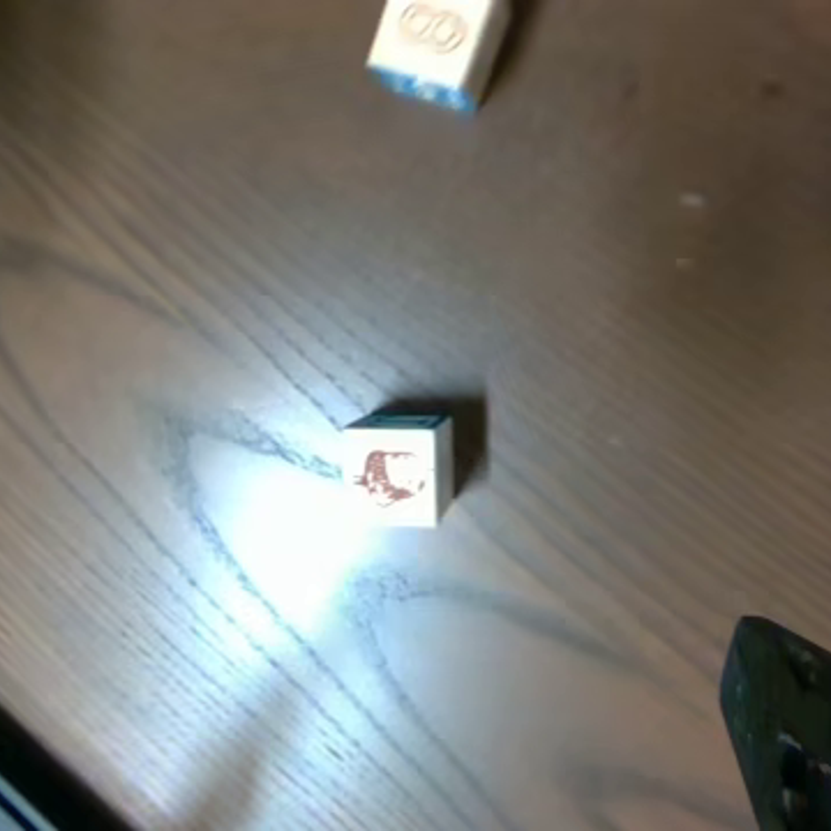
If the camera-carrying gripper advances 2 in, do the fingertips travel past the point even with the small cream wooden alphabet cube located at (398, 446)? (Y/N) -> N
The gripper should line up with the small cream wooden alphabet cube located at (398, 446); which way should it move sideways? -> right
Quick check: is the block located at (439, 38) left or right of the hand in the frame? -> right
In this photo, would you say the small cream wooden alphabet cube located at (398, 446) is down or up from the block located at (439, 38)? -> down
